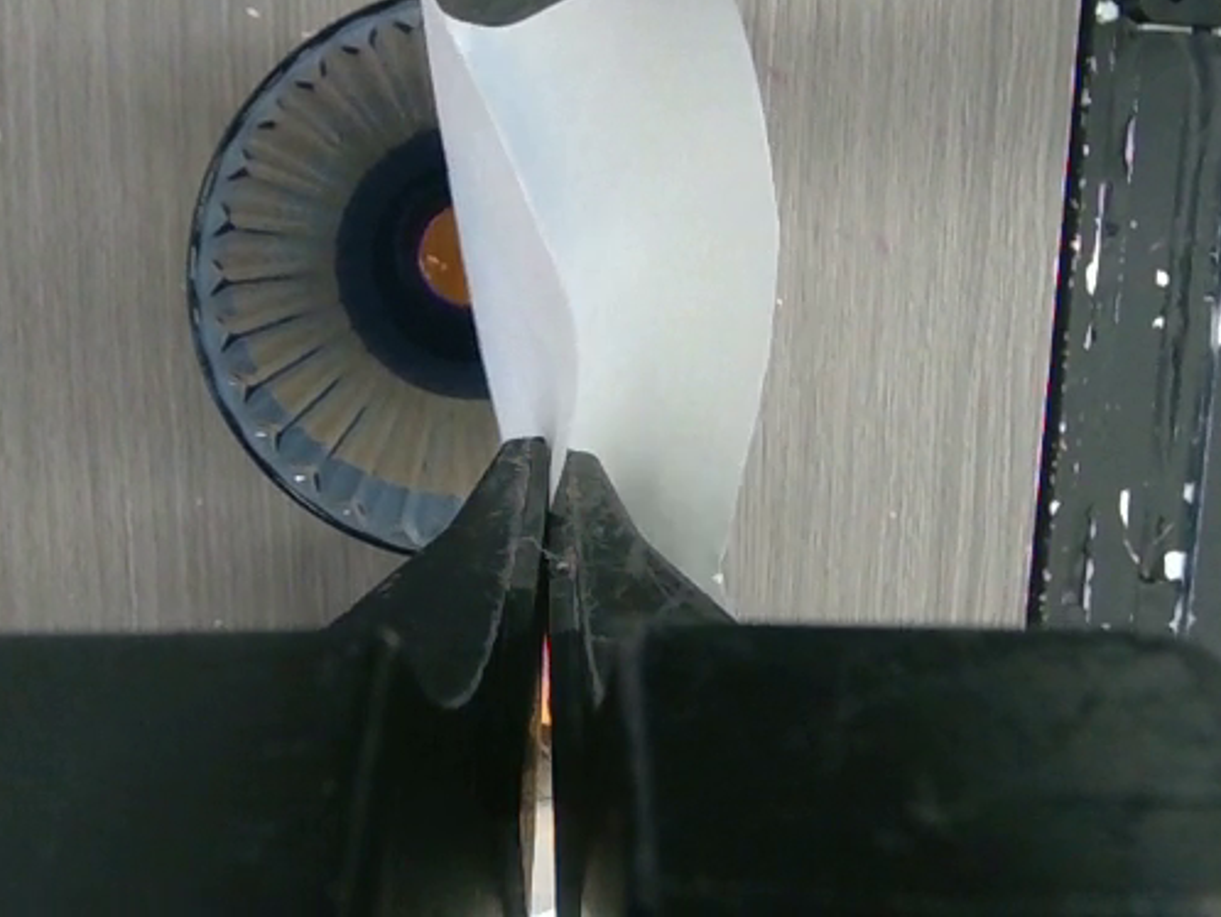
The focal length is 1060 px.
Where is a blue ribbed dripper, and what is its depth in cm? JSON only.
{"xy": [295, 292], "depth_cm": 19.1}
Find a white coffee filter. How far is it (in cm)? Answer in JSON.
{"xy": [638, 231], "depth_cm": 14.5}
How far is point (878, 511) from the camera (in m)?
0.398
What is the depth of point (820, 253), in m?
0.382
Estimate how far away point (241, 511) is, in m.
0.367
